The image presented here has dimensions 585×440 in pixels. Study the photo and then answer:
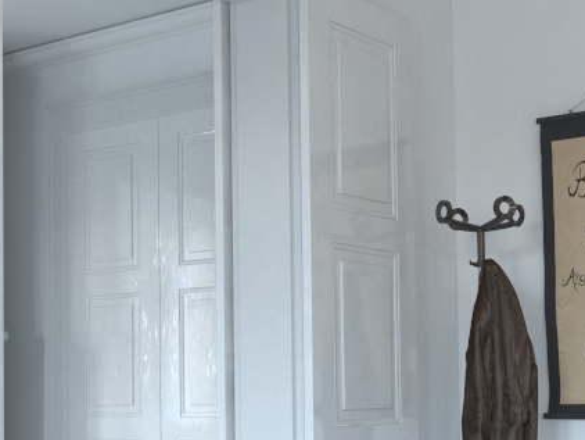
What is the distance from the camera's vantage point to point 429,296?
4.72 m

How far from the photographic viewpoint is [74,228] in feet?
20.6

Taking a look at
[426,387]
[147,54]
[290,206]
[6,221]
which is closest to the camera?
[290,206]

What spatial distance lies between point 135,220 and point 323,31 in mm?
2194

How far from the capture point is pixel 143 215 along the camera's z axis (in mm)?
5991

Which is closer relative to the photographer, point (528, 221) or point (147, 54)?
point (528, 221)

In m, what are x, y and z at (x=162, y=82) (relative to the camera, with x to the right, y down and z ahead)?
(-0.63, -0.66, 5.99)

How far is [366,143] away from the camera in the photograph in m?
4.28

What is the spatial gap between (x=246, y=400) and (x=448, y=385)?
1.06 m

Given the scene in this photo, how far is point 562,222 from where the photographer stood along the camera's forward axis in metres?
4.64

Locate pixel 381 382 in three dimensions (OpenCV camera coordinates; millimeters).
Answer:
(309, 560, 4225)

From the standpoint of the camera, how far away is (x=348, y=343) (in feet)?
13.4

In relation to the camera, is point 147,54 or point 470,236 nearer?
point 470,236

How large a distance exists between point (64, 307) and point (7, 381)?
62cm

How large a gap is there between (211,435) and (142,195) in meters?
1.24

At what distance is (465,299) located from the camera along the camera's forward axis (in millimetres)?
4881

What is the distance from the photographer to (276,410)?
3.97 m

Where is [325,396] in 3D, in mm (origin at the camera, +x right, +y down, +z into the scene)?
(105, 567, 3935)

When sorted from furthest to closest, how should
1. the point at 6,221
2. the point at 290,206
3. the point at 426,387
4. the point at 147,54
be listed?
the point at 6,221 → the point at 147,54 → the point at 426,387 → the point at 290,206

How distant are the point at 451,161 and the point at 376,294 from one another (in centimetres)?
92

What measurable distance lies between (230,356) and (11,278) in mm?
2784

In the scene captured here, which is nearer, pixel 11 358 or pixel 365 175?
pixel 365 175

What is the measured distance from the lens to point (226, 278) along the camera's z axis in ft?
13.6
